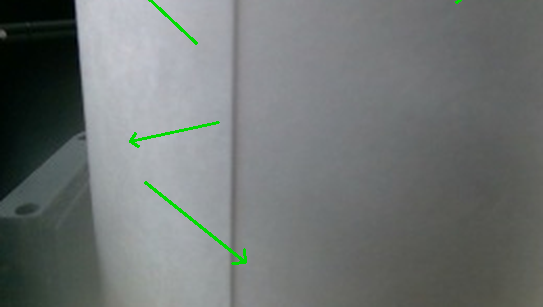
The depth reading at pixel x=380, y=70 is 2 in.
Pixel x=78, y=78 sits 45 in from the camera.
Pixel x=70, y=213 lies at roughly 3 in from the camera.
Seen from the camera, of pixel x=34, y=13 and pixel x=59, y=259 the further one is pixel x=34, y=13.
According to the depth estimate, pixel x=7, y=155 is 43 in from the camera.
